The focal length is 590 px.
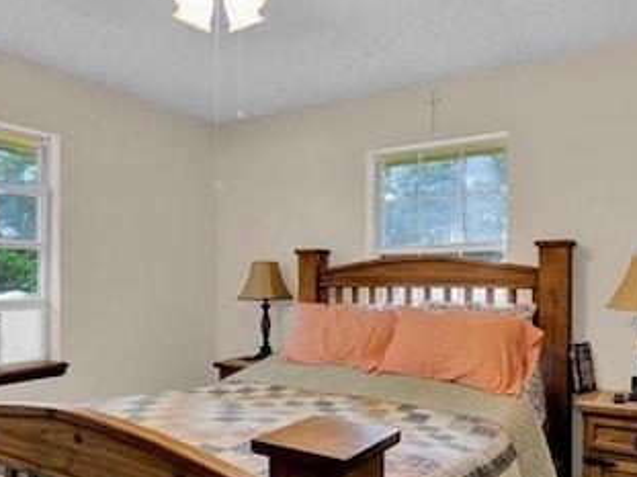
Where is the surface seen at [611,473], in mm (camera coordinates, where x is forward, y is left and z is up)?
(2474, -1279, -1029)

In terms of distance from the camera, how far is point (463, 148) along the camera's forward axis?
3464 mm

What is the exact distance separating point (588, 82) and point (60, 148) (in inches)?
113

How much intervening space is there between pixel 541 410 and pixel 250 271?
2.13m

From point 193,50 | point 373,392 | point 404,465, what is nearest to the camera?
point 404,465

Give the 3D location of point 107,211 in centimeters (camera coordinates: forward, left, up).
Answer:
(362, 127, 15)

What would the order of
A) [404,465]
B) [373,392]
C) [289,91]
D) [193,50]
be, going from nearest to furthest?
[404,465]
[373,392]
[193,50]
[289,91]

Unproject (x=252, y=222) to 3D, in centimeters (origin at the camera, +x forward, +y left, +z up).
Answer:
(423, 46, 11)

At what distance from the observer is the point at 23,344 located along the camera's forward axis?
325cm

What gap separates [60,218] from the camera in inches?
132

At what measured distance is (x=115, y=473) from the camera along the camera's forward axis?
4.23 ft

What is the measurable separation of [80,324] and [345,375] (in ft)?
5.35

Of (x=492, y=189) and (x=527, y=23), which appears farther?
(x=492, y=189)

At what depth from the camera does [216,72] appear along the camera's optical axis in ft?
11.1

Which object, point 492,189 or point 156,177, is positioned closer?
point 492,189

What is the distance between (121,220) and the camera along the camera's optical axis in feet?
12.2

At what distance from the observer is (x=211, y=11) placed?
209cm

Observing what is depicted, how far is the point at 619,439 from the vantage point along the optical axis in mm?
2472

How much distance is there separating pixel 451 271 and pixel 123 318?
202 centimetres

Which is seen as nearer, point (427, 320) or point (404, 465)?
point (404, 465)

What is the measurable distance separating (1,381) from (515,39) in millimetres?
3077

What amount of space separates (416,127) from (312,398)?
179 cm

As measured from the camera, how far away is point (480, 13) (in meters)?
2.62
